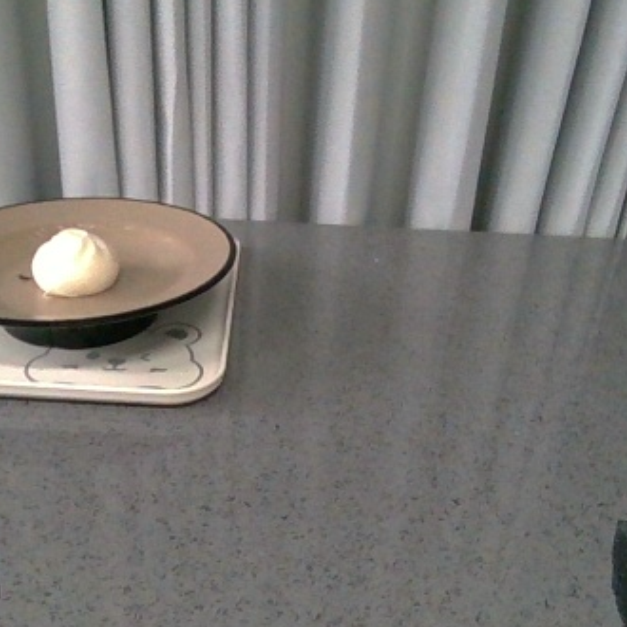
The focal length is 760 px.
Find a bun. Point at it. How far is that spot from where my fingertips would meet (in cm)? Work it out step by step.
Where the fingertips would meet: pixel (285, 540), depth ≈ 10.0 cm
Bun: pixel (75, 263), depth ≈ 50.1 cm
Ahead = object depth - fingertip depth = 50.1 - 10.0 = 40.1 cm
Right of the fingertips ≈ -10.8 cm
Down from the fingertips ≈ -9.3 cm
Distance = sqrt(ahead^2 + right^2 + down^2) = sqrt(40.1^2 + (-10.8)^2 + (-9.3)^2) = 42.6 cm
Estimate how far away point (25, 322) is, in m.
0.423
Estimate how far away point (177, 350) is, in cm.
49.9
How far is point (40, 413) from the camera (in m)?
0.436
